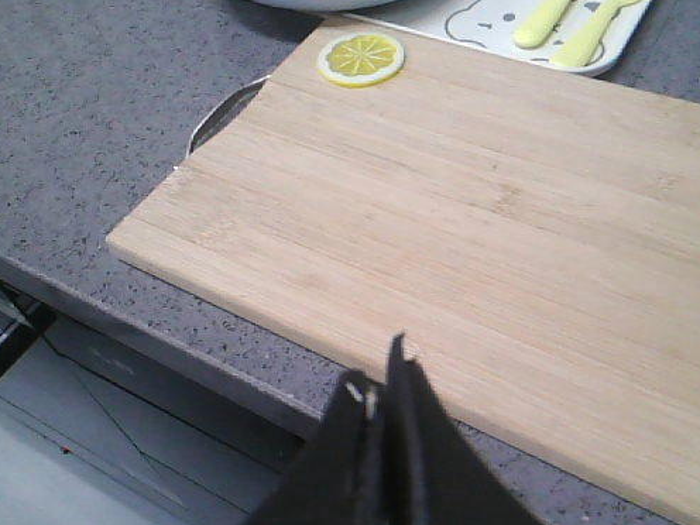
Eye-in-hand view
Of the point at [333, 230] and the point at [48, 105], the lower depth value goes to the point at [333, 230].
Of the point at [177, 215] and the point at [635, 367], the one farther from the camera is the point at [177, 215].
The picture puts the point at [69, 141] at a depth of 468 millimeters.
From the look of it, the point at [179, 96] is 486 millimeters from the camera.
The range from the camera to the point at [560, 92] is 422 millimeters.
The direct distance between the point at [69, 141] and the point at [179, 96] works out to 78 millimeters.
